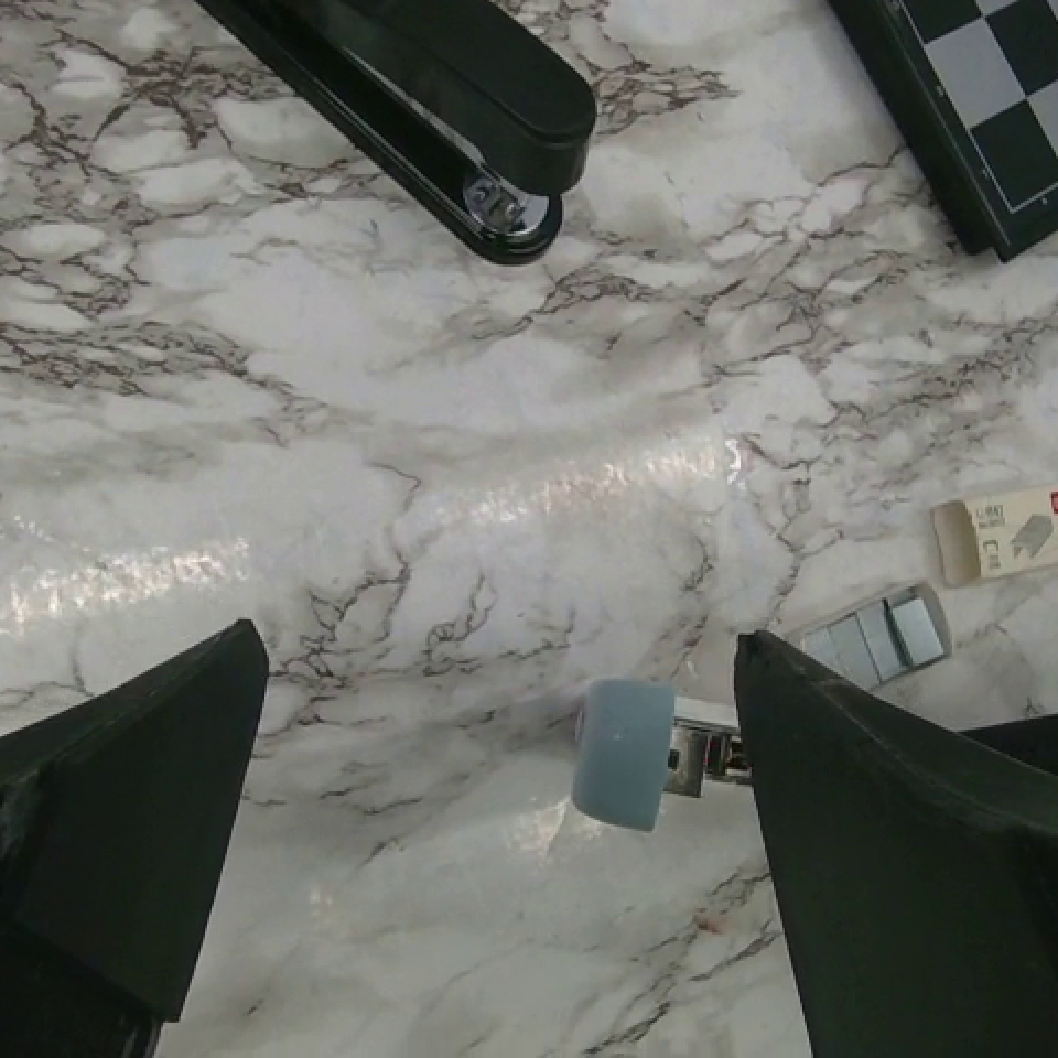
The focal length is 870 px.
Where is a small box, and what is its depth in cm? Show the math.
Location: (1023, 530)
Endpoints: (1001, 494), (1017, 572)
Size in the image = √((1017 - 1001)² + (572 - 494)²) = 80 px
Physical size ≈ 2.9 cm
Depth = focal length · physical size / size in the image = 870 · 2.9 / 80 = 31.5 cm
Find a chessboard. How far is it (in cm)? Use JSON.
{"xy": [1034, 109], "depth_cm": 33.5}
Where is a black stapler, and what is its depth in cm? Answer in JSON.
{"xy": [461, 104], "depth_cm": 23.5}
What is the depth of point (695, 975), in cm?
27.7
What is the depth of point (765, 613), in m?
0.30
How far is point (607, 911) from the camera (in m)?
0.27
